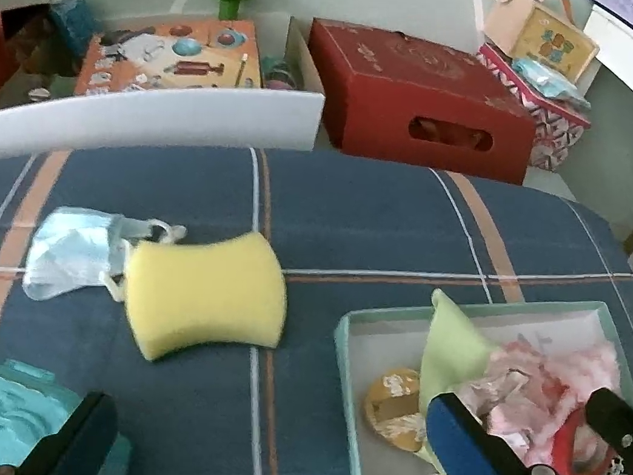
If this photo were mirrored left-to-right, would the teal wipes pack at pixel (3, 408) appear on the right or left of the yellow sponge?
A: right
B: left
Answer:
A
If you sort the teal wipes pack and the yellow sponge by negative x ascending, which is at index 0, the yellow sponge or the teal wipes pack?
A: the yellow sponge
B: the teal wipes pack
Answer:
A
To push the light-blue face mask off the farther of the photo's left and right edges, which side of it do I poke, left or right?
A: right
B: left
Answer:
B
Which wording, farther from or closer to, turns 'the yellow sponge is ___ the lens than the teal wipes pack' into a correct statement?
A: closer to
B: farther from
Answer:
B
